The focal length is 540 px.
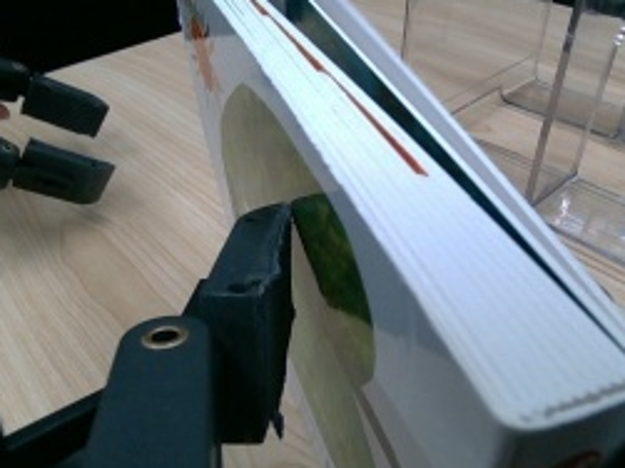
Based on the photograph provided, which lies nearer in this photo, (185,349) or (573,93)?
(185,349)

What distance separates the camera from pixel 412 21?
0.249 meters

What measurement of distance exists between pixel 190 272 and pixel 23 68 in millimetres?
148

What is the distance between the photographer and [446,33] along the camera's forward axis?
0.889ft

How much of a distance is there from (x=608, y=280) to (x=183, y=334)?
206 mm

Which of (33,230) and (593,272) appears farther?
(33,230)

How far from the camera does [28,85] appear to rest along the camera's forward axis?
0.954ft

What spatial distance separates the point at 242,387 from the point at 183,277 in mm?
169

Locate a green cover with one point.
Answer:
(334, 260)

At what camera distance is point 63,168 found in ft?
0.818

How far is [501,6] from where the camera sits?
0.294 m

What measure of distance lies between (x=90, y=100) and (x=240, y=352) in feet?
0.893

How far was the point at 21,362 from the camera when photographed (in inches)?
8.18

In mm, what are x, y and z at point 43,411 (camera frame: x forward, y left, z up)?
(191, 93, -62)

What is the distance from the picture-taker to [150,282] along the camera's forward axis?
0.778 ft

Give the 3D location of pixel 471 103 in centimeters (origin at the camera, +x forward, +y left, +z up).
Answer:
(31.9, -9.6, 7.8)

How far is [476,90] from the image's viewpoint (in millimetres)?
317

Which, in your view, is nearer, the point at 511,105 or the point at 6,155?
the point at 6,155
